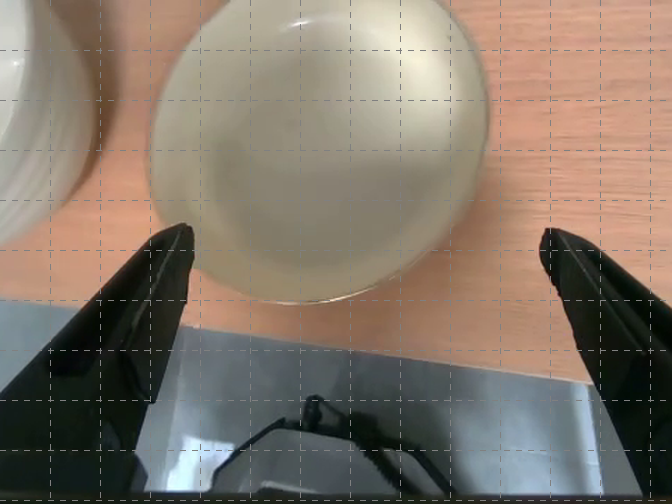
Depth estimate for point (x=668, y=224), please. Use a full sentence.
In camera coordinates, point (x=668, y=224) has a depth of 18.4cm.
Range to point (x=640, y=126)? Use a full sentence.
The image puts point (x=640, y=126) at a depth of 18.9cm.
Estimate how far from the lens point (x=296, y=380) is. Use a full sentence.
Point (x=296, y=380) sits 97.9cm from the camera.
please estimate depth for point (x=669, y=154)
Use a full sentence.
Point (x=669, y=154) sits 18.5cm from the camera.
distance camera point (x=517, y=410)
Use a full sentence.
The distance from the camera to point (x=517, y=410) is 87.7cm.
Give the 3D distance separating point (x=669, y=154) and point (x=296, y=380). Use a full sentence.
The direct distance between point (x=669, y=154) and point (x=296, y=380) works out to 88.3cm.
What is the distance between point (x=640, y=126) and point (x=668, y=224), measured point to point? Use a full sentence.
The segment joining point (x=640, y=126) and point (x=668, y=224) has a length of 4.3cm.
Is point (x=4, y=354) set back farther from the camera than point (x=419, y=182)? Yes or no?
yes
